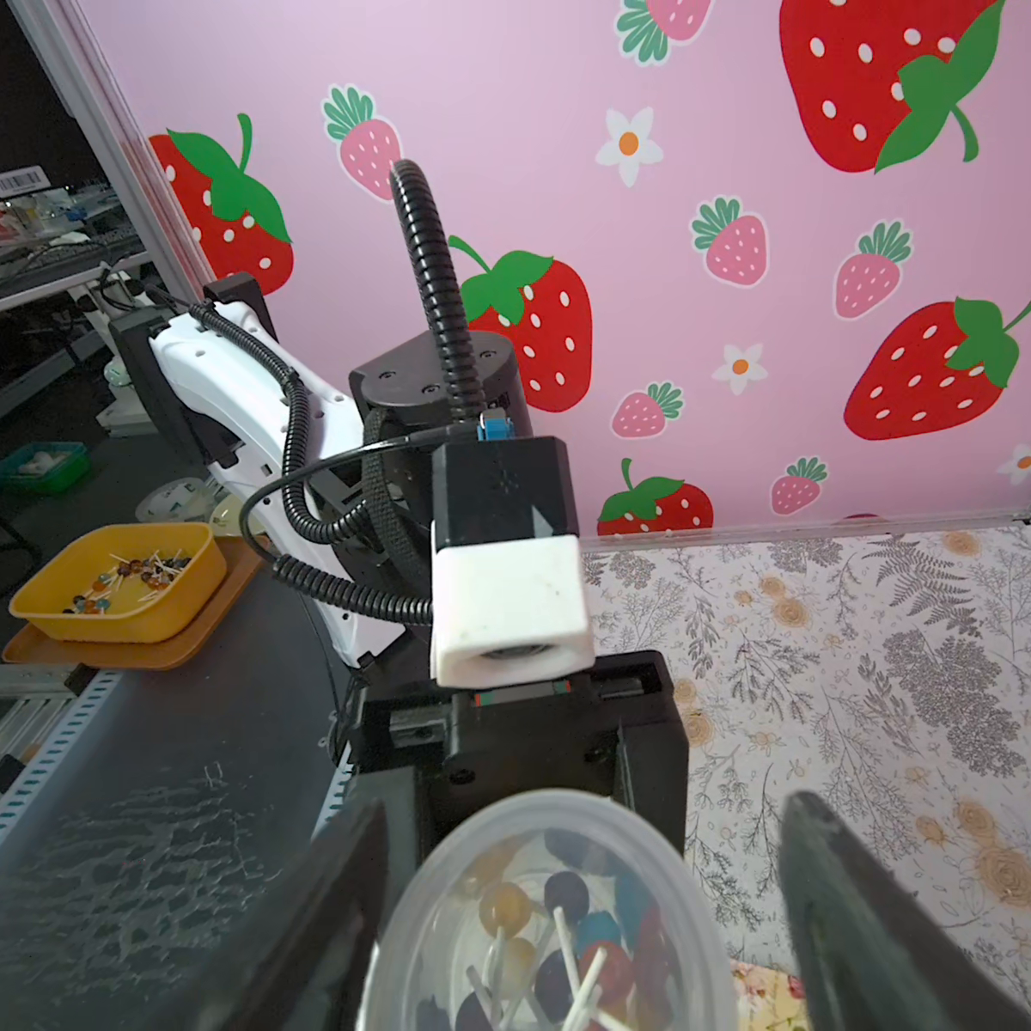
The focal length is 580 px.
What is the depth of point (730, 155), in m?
0.559
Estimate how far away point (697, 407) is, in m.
0.726
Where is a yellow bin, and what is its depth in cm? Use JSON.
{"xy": [148, 613], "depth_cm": 71.4}
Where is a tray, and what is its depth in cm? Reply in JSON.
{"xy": [33, 646], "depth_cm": 77.0}
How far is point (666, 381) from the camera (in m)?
0.707
